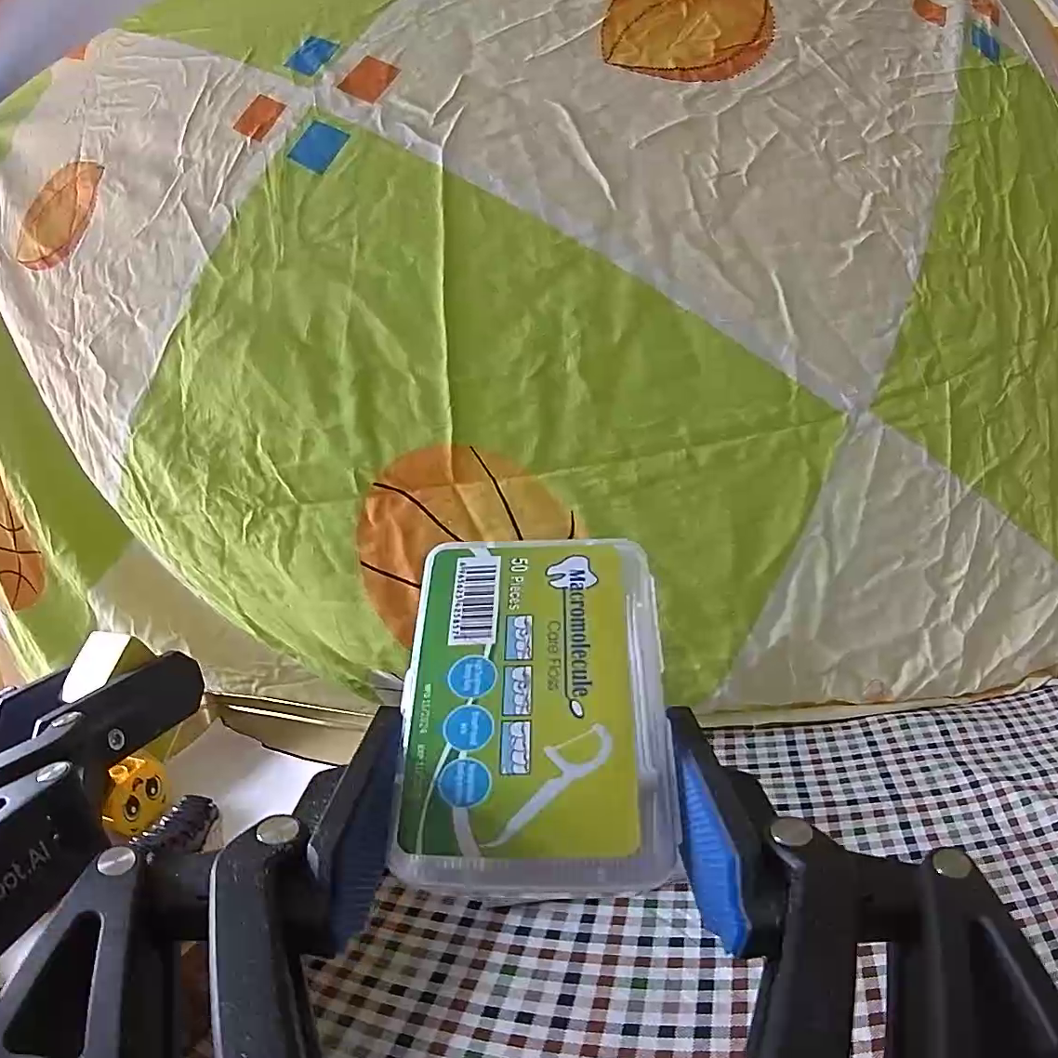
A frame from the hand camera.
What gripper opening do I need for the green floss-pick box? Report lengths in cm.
Best guess: 4.9 cm.

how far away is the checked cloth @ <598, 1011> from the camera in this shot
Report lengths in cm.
Somewhere near 17.1 cm.

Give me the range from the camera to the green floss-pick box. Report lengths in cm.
Approximately 9.7 cm.

